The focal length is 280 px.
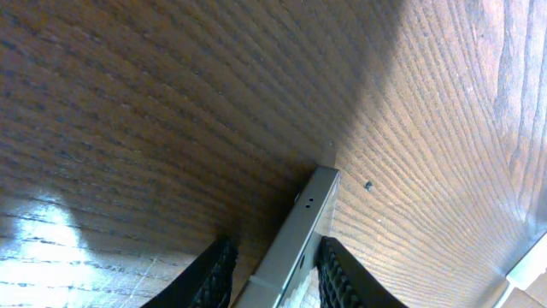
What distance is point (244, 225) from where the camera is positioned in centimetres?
9.6

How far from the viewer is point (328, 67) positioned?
0.081m

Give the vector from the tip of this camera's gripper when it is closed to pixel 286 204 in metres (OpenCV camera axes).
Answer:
(0.005, -0.015, 0.006)

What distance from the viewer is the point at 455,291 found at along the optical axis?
0.335 meters

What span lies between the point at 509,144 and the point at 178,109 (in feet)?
0.711

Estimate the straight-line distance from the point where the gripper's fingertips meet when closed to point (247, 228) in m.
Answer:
0.012

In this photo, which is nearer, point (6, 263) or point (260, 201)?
point (6, 263)

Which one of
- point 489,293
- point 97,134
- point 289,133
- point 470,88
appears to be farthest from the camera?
point 489,293

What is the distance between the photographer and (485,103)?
0.140 m

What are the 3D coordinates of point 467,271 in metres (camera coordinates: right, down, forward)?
(0.218, 0.134, 0.313)

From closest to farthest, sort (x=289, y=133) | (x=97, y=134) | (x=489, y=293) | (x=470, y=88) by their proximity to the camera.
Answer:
(x=97, y=134), (x=289, y=133), (x=470, y=88), (x=489, y=293)

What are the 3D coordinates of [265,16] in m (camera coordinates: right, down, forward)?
(-0.002, -0.032, 0.065)

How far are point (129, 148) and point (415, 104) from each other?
10.3cm

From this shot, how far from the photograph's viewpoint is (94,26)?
5.0 centimetres

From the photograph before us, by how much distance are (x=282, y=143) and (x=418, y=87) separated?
61 millimetres

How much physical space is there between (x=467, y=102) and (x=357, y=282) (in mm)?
112

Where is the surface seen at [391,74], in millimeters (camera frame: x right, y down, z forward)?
(40, -27, 95)

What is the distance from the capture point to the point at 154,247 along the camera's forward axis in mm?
81

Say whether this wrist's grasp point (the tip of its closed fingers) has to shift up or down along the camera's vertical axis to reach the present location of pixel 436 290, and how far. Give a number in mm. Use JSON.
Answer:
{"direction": "down", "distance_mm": 106}

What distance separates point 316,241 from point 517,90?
148mm

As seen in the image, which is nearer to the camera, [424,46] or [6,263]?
[6,263]

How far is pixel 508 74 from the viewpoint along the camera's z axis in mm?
137

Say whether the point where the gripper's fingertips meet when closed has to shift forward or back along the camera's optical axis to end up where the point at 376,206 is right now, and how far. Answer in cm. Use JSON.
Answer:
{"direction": "forward", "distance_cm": 4.0}

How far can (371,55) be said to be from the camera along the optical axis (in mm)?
87

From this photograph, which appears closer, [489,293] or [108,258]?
[108,258]

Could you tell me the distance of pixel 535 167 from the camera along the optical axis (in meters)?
0.245
